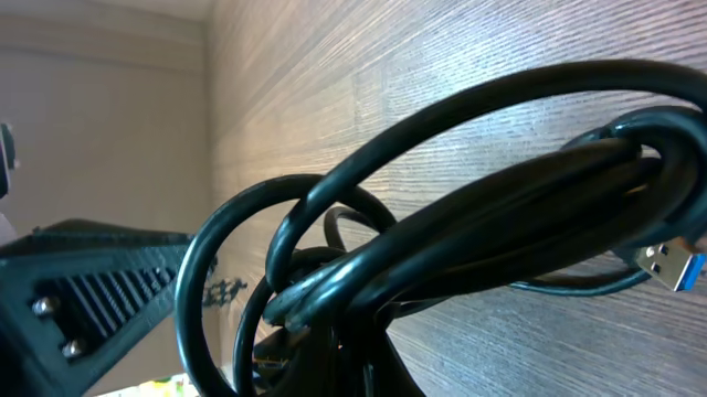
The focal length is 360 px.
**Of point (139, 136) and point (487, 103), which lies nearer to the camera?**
Point (487, 103).

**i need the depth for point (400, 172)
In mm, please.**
Approximately 229 mm.

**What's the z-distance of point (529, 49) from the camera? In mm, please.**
Approximately 151 mm.

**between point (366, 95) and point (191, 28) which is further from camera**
Point (191, 28).

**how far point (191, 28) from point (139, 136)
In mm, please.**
Approximately 259 mm.

